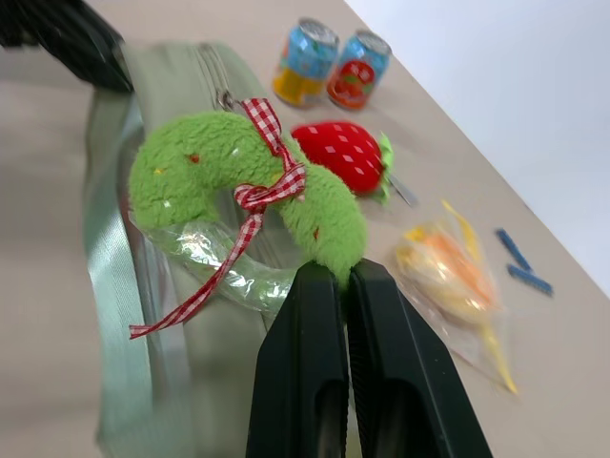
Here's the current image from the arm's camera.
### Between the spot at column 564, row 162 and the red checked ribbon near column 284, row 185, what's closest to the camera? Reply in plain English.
Of the spot at column 564, row 162 and the red checked ribbon near column 284, row 185, the lower depth value goes to the red checked ribbon near column 284, row 185.

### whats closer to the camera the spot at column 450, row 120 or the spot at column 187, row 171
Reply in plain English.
Between the spot at column 450, row 120 and the spot at column 187, row 171, the one that comes first in depth is the spot at column 187, row 171.

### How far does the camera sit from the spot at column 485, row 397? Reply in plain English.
The spot at column 485, row 397 is at a depth of 32.7 centimeters.

